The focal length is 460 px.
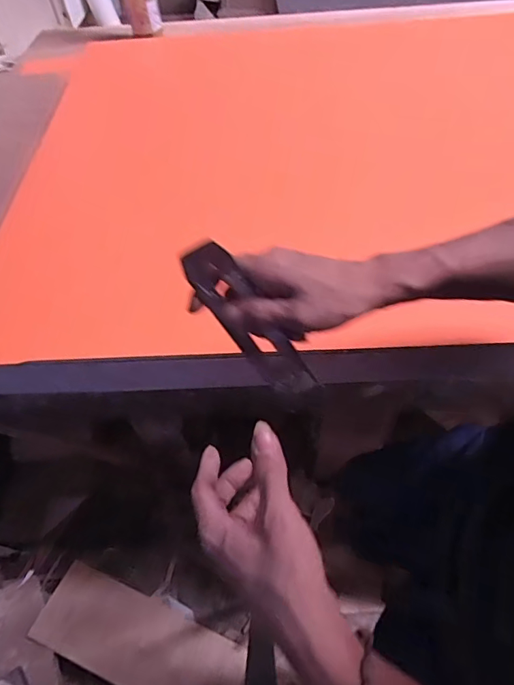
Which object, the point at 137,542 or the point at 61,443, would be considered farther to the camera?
the point at 137,542

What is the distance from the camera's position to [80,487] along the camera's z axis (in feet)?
4.665

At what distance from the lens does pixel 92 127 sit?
68.7 centimetres

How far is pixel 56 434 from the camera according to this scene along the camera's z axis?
115.9 centimetres

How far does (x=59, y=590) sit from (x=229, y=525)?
1.082 metres

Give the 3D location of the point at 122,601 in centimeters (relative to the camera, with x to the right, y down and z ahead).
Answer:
(-35.0, 66.9, 120.6)

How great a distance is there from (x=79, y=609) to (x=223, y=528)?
1.058 metres

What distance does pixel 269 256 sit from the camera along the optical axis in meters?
0.352

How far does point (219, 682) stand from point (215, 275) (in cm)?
116.5

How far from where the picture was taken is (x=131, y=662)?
1.112m

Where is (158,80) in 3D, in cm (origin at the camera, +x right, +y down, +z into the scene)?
(-17.7, -47.1, 79.0)

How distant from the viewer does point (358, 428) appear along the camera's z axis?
109.4 centimetres

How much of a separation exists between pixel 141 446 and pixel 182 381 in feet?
2.324

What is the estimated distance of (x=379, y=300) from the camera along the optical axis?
36.0 cm

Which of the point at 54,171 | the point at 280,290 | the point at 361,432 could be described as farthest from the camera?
the point at 361,432

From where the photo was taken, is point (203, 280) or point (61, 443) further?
point (61, 443)

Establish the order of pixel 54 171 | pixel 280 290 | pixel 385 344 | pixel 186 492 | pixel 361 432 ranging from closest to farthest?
pixel 280 290
pixel 385 344
pixel 54 171
pixel 361 432
pixel 186 492

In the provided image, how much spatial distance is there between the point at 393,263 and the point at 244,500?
243 millimetres

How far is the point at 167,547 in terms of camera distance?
1329 millimetres

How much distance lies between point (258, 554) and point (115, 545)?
3.966 ft

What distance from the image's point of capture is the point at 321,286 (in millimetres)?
346

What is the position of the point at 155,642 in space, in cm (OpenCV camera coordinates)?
(-25.2, 74.0, 115.9)

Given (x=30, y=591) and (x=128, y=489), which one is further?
(x=128, y=489)
